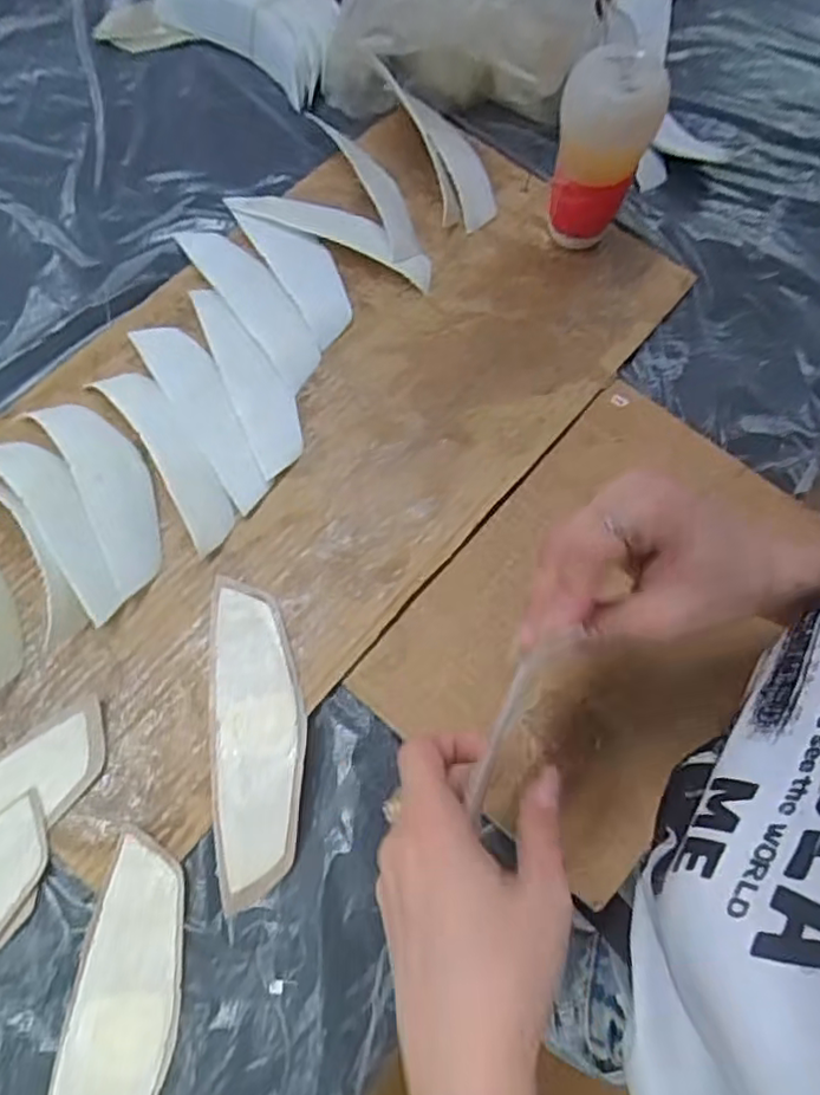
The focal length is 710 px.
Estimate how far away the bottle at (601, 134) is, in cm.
50.2
